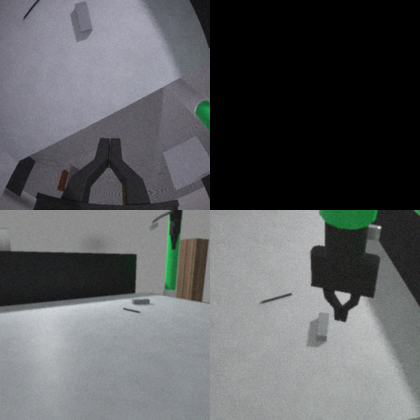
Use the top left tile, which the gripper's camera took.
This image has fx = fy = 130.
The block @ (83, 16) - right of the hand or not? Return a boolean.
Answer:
False
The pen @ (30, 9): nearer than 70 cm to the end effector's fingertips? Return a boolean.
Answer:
True
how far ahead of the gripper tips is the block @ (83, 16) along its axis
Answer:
0.236 m
